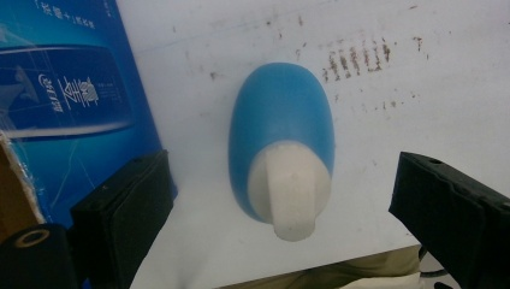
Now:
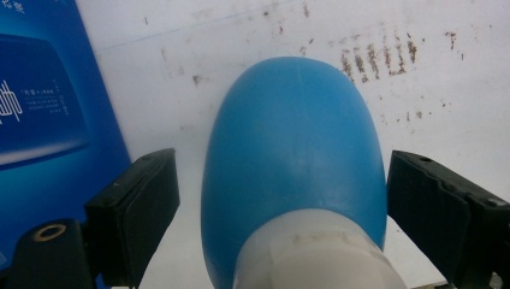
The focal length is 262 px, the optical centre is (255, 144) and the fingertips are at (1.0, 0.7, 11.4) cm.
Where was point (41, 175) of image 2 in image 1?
[109, 143]
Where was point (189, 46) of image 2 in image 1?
[207, 49]
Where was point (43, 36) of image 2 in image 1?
[104, 44]
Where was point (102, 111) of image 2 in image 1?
[141, 100]
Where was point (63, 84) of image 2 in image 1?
[117, 80]
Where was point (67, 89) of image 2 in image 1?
[120, 83]
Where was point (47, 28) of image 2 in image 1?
[106, 38]
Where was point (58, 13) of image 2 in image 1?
[110, 25]
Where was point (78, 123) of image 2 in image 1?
[127, 109]
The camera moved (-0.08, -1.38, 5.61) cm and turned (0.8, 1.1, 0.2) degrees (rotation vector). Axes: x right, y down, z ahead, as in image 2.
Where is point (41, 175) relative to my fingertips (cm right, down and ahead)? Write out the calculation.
In image 1: (109, 143)
Lens distortion: small
Corrected for the turn = (109, 143) rotated by (-0.8, -1.1, -0.2) degrees = (102, 147)
Disparity in x = 102 − 41 = 61 px
Pixels from centre = 102 − 255 = -153 px
Depth = (focal length × move right − pixels from centre × move ahead) / disparity = (262 × (-0.08) − (-153) × 5.61) / 61 = (-20.96 − (-858.33)) / 61 = 837.37 / 61 = 13.7 cm
Right of the camera = (x − centre x) × depth / focal length = (41 − 255) × 13.7 / 262 = -11.2 cm
Down from the camera = (y − centre y) × depth / focal length = (175 − 144) × 13.7 / 262 = 1.6 cm
From the fingertips = (right, down, depth) − fingertips = (-11.2, 1.6, 13.7) − (1.0, 0.7, 11.4) = (-12.2, 0.9, 2.3) cm
Would closing now pinch that exact spot? no
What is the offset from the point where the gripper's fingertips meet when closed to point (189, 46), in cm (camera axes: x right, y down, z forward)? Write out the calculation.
In image 1: (207, 49)
Lens distortion: small
Corrected for the turn = (207, 49) rotated by (-0.8, -1.1, -0.2) degrees = (202, 53)
Disparity in x = 202 − 189 = 13 px
Pixels from centre = 202 − 255 = -53 px
Depth = (focal length × move right − pixels from centre × move ahead) / disparity = (262 × (-0.08) − (-53) × 5.61) / 13 = (-20.96 − (-297.33)) / 13 = 276.37 / 13 = 21.3 cm
Right of the camera = (x − centre x) × depth / focal length = (189 − 255) × 21.3 / 262 = -5.4 cm
Down from the camera = (y − centre y) × depth / focal length = (46 − 144) × 21.3 / 262 = -8.0 cm
From the fingertips = (right, down, depth) − fingertips = (-5.4, -8.0, 21.3) − (1.0, 0.7, 11.4) = (-6.4, -8.7, 9.9) cm
Would closing now pinch that exact spot? no
